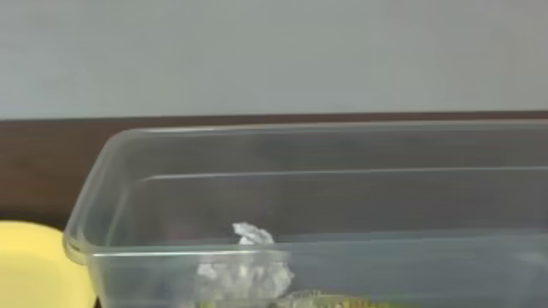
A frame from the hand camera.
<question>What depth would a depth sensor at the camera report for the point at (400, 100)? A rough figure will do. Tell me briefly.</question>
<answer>It's 63 cm away.</answer>
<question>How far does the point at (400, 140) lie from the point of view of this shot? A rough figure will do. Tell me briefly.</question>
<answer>I'd estimate 35 cm.</answer>
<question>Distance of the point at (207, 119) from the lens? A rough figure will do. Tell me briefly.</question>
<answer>Depth: 62 cm.</answer>
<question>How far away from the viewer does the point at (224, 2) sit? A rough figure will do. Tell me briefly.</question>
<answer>The depth is 57 cm.</answer>
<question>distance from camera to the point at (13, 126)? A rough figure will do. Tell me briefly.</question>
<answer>Roughly 61 cm from the viewpoint.</answer>
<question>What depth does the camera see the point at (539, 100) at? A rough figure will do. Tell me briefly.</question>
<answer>Close to 64 cm.</answer>
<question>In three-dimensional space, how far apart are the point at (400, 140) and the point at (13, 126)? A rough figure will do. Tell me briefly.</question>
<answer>Roughly 46 cm.</answer>
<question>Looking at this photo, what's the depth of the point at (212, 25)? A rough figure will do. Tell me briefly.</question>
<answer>Close to 58 cm.</answer>
